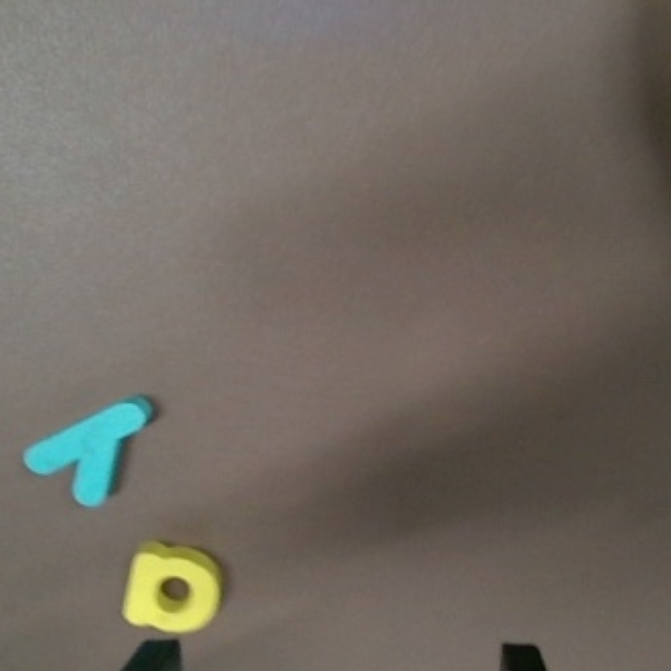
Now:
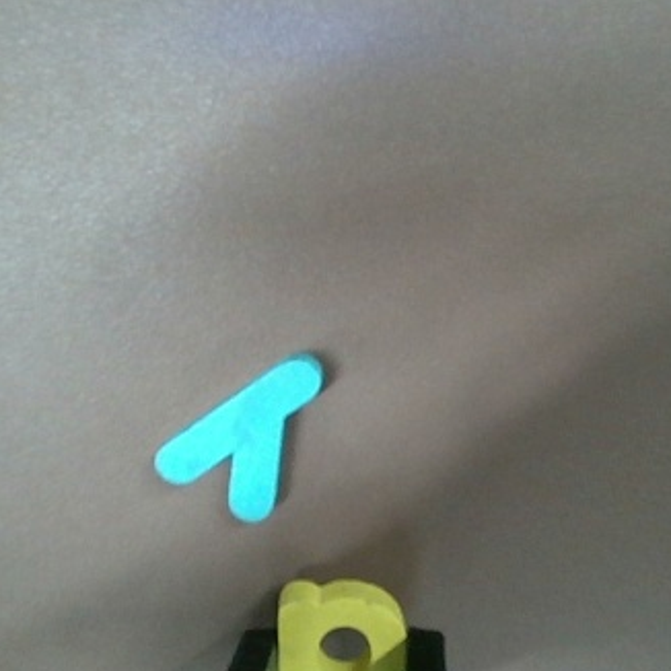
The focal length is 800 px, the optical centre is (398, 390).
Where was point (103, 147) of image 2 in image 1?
[13, 239]
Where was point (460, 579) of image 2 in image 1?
[237, 565]
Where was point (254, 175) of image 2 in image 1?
[116, 272]
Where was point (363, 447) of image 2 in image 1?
[176, 465]
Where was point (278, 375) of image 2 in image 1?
[116, 411]
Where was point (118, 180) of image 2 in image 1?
[21, 262]
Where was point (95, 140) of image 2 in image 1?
[8, 234]
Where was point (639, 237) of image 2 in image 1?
[382, 350]
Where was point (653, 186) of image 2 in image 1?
[395, 317]
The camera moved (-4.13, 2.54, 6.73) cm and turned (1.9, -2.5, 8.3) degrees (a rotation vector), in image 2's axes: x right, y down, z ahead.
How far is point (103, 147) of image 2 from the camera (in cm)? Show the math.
Same point in image 1: (13, 239)
Lens distortion: small
With the camera's turn undone = (13, 239) rotated by (-1.9, 2.5, -8.3) degrees = (41, 322)
Shift in y = 322 - 147 = 175 px
Pixels from centre = 322 - 390 = -68 px
Depth = (focal length · move down - pixels from centre · move ahead) / shift = (800 · 2.54 - (-68) · 6.73) / 175 = (2032 - (-457.64)) / 175 = 2489.64 / 175 = 14.2 cm
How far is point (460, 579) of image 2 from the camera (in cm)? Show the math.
Same point in image 1: (237, 565)
Lens distortion: small
With the camera's turn undone = (237, 565) rotated by (-1.9, 2.5, -8.3) degrees = (301, 611)
Shift in x = 301 - 460 = -159 px
Pixels from centre = 301 - 398 = -97 px
Depth = (focal length · move right - pixels from centre · move ahead) / shift = (800 · (-4.13) - (-97) · 6.73) / (-159) = (-3304 - (-652.81)) / (-159) = -2651.19 / (-159) = 16.7 cm
